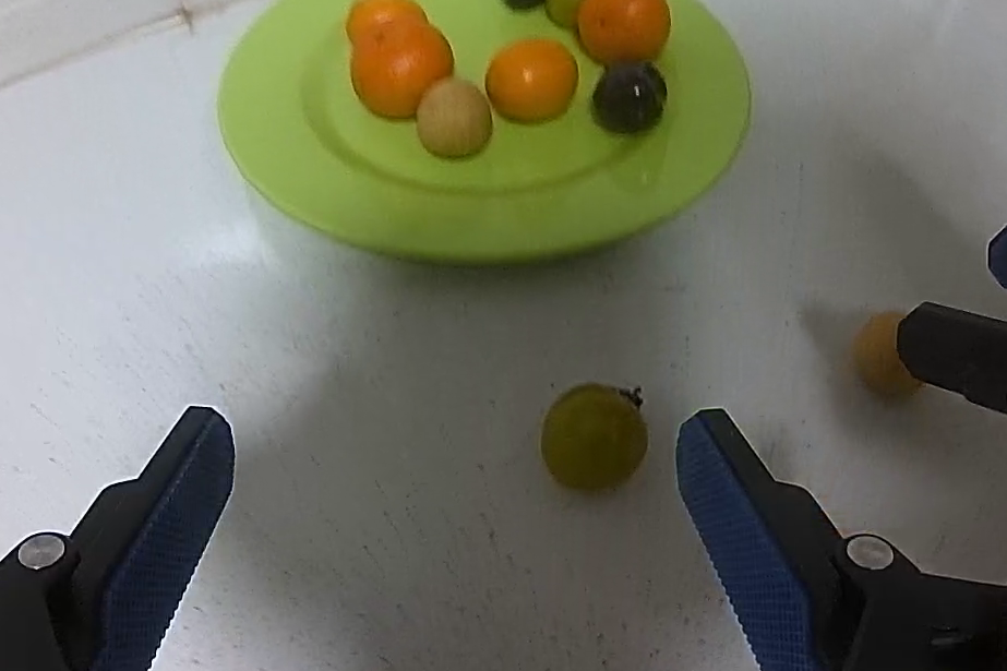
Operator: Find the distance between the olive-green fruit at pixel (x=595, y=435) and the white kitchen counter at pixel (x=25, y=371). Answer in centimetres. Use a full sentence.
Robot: The distance of the olive-green fruit at pixel (x=595, y=435) from the white kitchen counter is about 19.4 centimetres.
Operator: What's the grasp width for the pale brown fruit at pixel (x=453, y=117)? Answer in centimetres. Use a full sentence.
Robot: Side to side, the width of the pale brown fruit at pixel (x=453, y=117) is about 2.7 centimetres.
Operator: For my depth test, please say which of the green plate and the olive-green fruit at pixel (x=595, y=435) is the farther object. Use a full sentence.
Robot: Checking the green plate against the olive-green fruit at pixel (x=595, y=435), the farther from the camera turns out to be the green plate.
